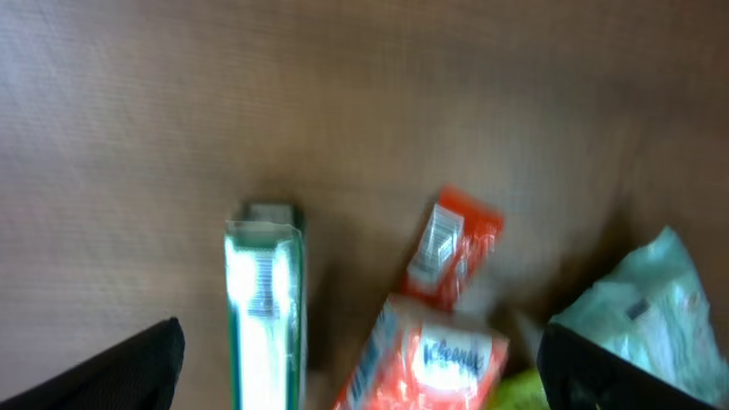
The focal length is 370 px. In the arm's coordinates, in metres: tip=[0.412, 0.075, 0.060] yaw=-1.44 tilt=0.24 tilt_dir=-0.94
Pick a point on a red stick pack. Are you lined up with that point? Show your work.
Red stick pack: at (464, 227)
Spot straight below the gripper: (327, 235)
Error right in the image ≈ 0.062 m
Error up in the image ≈ 0.001 m
Image right, in the arm's axes = (cos(yaw), sin(yaw)) = (cos(-1.44), sin(-1.44)) = (0.130, -0.991)
Image up, in the arm's axes = (-sin(yaw), cos(yaw)) = (0.991, 0.130)
Move = error right * image right + error up * image up = 0.062 * (0.130, -0.991) + 0.001 * (0.991, 0.130) = (0.009, -0.061) m
New position = tip + move = (0.412, 0.075) + (0.009, -0.061) = (0.421, 0.014) m
Length of the move = sqrt(0.009^2 + (-0.061)^2) = 0.062 m
Lined up (within 0.02 m)? 0.062 >= 0.02, so no
